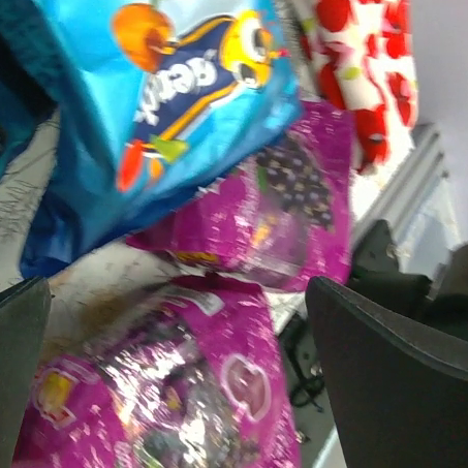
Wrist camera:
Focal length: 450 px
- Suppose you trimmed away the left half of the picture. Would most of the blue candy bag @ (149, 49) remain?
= no
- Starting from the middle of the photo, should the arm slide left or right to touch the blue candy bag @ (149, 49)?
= left
